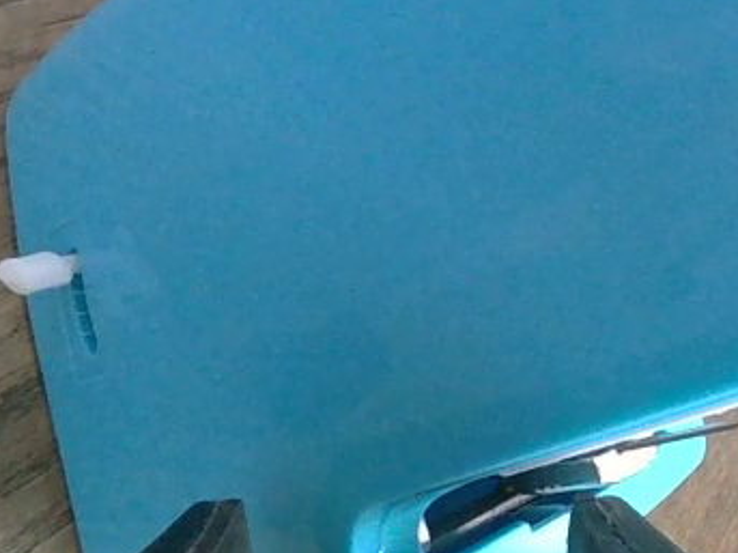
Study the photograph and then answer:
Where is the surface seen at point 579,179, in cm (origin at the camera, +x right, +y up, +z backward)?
(1.8, 0.8, -7.3)

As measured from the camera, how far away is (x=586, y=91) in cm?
7.1

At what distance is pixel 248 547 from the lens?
9.8 cm

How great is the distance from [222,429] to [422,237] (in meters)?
0.041

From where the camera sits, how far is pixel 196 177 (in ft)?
0.347

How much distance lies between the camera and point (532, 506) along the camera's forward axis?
0.116 meters

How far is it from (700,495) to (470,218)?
0.691 ft

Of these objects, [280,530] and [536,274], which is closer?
[536,274]

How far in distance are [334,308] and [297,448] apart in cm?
1.8

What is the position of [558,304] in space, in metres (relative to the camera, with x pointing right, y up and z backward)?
(0.017, -0.002, -0.075)

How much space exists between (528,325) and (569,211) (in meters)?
0.011

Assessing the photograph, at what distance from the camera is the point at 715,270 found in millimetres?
66

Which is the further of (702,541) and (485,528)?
(702,541)

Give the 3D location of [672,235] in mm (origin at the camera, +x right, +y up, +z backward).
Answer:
(25, 3, -68)

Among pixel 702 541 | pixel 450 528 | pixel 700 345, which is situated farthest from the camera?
pixel 702 541

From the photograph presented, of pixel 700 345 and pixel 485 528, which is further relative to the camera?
pixel 485 528

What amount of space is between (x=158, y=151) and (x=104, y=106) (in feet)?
0.048

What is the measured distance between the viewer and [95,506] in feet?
0.439

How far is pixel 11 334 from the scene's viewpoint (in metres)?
0.143

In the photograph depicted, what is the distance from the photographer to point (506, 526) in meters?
0.112

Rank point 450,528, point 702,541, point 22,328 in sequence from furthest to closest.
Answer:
point 702,541 → point 22,328 → point 450,528

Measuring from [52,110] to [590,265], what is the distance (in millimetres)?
92

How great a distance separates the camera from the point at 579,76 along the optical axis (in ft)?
0.235
